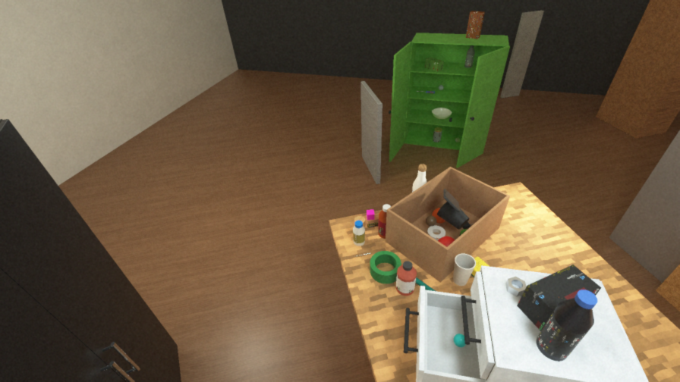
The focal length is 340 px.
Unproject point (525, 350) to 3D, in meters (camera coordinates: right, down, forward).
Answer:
(0.383, 0.330, 0.693)

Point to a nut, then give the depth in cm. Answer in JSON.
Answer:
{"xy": [517, 283], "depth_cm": 80.7}

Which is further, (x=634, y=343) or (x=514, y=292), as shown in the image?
(x=634, y=343)

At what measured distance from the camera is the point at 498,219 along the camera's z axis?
4.175 ft

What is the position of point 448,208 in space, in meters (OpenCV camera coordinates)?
(0.406, 0.067, 1.259)

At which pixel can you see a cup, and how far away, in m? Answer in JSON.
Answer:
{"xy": [453, 216], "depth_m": 1.249}

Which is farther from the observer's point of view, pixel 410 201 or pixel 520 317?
pixel 410 201

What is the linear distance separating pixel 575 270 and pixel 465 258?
1.314ft

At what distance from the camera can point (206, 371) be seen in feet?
5.144

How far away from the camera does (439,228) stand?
132.7cm

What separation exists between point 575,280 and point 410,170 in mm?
2003

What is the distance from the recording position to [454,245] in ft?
3.544

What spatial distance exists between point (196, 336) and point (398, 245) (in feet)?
3.865

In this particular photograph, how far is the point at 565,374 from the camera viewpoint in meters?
0.653

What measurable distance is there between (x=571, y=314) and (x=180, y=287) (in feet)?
6.311

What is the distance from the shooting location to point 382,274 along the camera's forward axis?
3.740ft

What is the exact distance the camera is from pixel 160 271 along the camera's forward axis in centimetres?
203.8

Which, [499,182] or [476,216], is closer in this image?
[476,216]

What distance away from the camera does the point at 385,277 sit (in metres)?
1.144
